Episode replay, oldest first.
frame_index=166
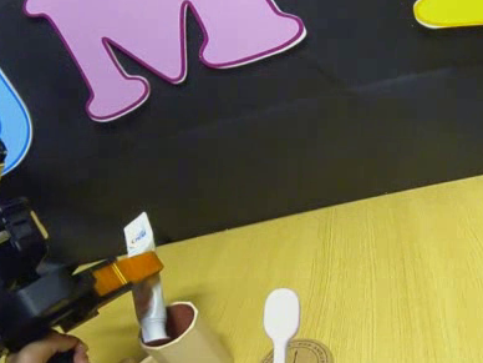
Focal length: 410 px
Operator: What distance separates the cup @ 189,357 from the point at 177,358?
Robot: 13 mm
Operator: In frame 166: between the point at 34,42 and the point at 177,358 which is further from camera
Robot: the point at 34,42
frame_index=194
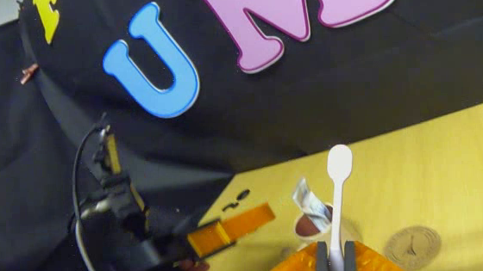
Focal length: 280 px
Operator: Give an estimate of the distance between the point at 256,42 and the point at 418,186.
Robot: 453 mm
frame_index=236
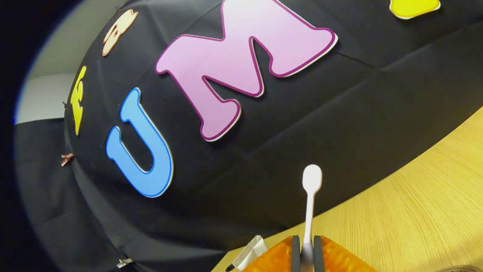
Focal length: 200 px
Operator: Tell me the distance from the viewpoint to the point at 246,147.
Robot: 428 mm
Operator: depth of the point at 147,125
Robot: 508 mm
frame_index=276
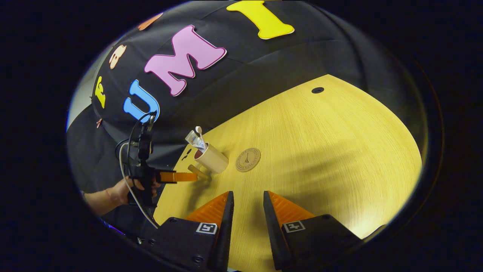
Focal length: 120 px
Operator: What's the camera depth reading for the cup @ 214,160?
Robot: 358 mm
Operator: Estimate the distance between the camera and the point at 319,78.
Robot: 413 mm
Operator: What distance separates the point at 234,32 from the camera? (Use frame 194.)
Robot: 556 mm
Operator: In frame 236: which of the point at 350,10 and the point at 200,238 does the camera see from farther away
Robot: the point at 200,238
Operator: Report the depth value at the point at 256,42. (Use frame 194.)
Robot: 555 mm
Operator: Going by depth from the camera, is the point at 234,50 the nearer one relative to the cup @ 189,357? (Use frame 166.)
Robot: no
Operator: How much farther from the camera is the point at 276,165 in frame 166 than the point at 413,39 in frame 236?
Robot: 422 mm
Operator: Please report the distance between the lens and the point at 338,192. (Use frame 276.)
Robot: 131 mm
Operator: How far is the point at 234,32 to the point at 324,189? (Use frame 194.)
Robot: 434 mm
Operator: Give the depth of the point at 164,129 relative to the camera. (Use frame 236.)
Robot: 490 mm
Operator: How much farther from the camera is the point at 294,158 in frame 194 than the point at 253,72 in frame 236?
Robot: 417 mm
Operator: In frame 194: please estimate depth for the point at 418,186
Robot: 395 mm
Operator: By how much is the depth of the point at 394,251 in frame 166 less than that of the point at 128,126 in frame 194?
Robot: 438 mm
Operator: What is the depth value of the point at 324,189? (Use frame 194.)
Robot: 577 mm
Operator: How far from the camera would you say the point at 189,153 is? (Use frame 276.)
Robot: 799 mm
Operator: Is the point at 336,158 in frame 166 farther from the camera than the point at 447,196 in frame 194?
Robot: yes
